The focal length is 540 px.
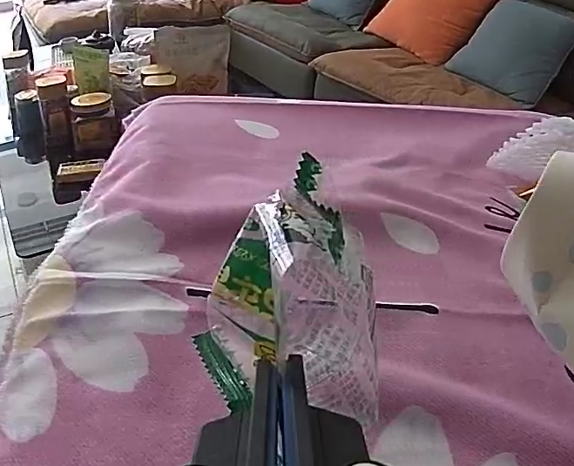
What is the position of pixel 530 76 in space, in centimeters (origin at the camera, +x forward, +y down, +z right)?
(146.6, -47.7, 74.6)

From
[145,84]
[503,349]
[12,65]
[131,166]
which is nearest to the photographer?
[503,349]

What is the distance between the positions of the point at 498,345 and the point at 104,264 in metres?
0.192

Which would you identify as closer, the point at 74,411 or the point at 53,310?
the point at 74,411

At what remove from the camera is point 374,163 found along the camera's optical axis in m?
0.361

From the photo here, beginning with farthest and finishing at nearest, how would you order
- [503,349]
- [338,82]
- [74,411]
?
1. [338,82]
2. [503,349]
3. [74,411]

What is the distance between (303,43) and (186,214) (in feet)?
5.490

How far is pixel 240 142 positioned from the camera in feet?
1.228

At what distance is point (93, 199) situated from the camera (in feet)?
1.028

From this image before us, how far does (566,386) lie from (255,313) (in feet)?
0.546

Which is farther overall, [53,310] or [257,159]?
[257,159]

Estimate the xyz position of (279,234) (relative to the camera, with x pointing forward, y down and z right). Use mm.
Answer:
(126, 0, -2)

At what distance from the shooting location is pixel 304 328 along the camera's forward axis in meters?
0.121

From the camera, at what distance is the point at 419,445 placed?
0.603 feet

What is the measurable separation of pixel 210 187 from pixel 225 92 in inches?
34.54

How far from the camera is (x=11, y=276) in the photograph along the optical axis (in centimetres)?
130.0

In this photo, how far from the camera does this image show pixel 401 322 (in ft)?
0.784

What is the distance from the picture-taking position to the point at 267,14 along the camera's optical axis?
2.075 m

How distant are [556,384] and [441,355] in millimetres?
56

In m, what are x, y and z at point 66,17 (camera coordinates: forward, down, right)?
(1.943, -0.888, -0.901)

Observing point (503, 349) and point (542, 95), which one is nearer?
point (503, 349)

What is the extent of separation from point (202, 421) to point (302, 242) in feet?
0.315

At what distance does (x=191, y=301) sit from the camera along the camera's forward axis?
0.783 feet
